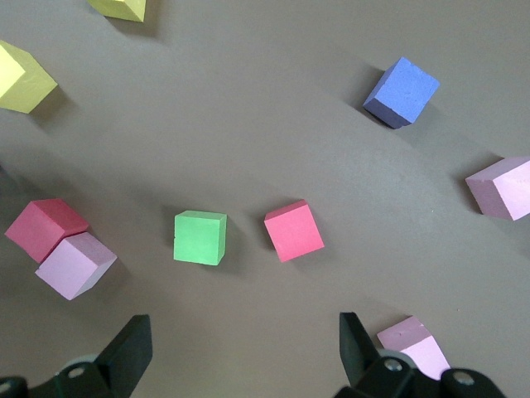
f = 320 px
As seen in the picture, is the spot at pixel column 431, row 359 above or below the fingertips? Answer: Below
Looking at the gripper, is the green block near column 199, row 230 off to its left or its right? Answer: Left
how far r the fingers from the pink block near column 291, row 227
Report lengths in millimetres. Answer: 249 mm
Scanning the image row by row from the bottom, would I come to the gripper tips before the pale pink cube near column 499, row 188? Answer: Yes
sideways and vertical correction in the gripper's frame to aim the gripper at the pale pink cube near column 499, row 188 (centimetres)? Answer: Right by 30.1 cm; up by 4.7 cm
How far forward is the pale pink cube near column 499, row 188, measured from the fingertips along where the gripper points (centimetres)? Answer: 23.3 cm
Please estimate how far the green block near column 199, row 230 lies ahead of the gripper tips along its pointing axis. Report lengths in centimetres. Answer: 24.9 cm
